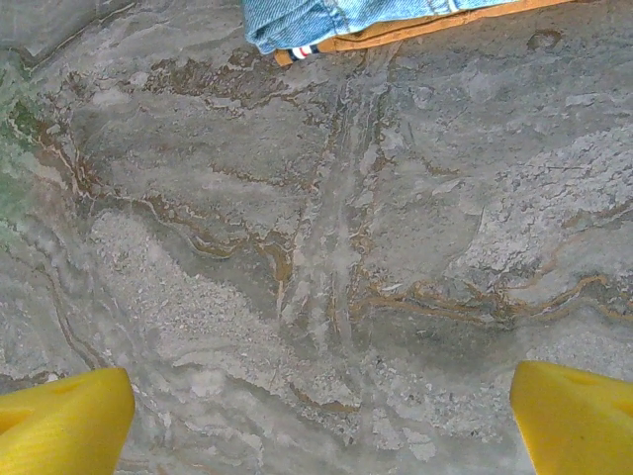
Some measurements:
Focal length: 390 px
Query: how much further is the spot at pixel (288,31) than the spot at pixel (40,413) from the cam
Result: 13.1 cm
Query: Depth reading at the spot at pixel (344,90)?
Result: 22.6 cm
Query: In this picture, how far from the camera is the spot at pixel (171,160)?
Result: 26.5 cm
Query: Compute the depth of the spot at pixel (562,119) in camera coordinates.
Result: 18.2 cm
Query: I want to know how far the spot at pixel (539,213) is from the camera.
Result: 18.0 cm
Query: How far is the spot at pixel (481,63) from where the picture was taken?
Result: 20.0 cm
